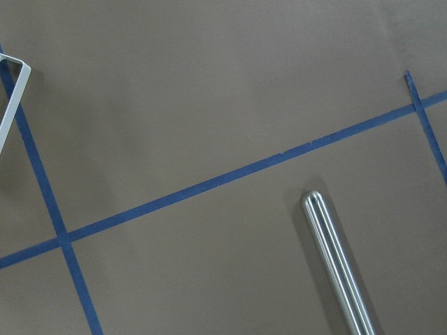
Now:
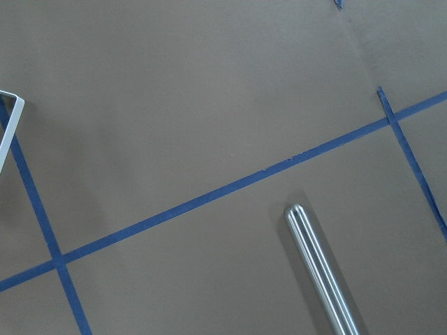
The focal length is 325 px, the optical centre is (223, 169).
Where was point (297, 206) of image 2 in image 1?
[315, 193]
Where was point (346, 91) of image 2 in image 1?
[372, 73]
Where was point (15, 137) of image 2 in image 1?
[20, 106]
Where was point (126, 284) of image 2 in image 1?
[134, 266]
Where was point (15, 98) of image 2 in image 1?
[20, 64]
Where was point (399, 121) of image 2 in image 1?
[426, 109]
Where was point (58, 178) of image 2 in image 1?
[65, 152]
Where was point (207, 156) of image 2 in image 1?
[222, 136]
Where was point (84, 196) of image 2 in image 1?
[92, 172]
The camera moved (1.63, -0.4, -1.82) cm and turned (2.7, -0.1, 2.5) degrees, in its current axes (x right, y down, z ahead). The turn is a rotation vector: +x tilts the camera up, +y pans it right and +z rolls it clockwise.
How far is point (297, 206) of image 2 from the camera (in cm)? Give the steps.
Match in image 1: (315, 193)
Lens distortion: small
Without the rotation = (315, 193) rotated by (-2.7, 0.1, -2.5) degrees = (317, 204)
Disparity in x = 317 - 297 = 20 px
Pixels from centre = 317 - 223 = 94 px
Depth = (focal length * move right - pixels from centre * move ahead) / disparity = (325 * 1.63 - 94 * (-1.82)) / 20 = (529.75 - (-171.08)) / 20 = 700.83 / 20 = 35.0 cm
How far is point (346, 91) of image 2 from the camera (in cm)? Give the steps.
Match in image 1: (372, 73)
Lens distortion: small
Without the rotation = (372, 73) rotated by (-2.7, 0.1, -2.5) degrees = (367, 83)
Disparity in x = 367 - 346 = 21 px
Pixels from centre = 367 - 223 = 144 px
Depth = (focal length * move right - pixels from centre * move ahead) / disparity = (325 * 1.63 - 144 * (-1.82)) / 21 = (529.75 - (-262.08)) / 21 = 791.83 / 21 = 37.7 cm
